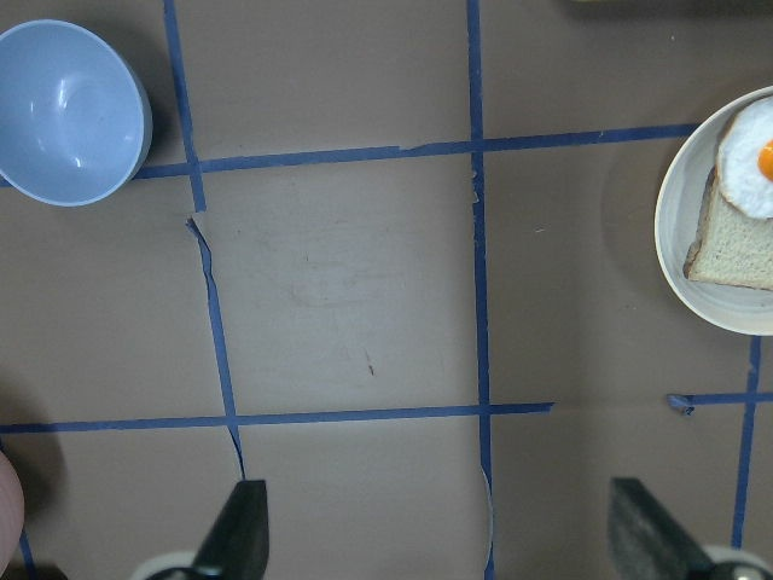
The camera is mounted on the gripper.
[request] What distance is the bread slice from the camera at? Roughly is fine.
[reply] Roughly 18 inches
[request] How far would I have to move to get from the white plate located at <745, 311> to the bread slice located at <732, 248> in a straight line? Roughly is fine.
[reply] Roughly 2 inches
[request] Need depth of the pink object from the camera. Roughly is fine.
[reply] Roughly 21 inches
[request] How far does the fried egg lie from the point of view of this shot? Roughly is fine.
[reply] Roughly 17 inches
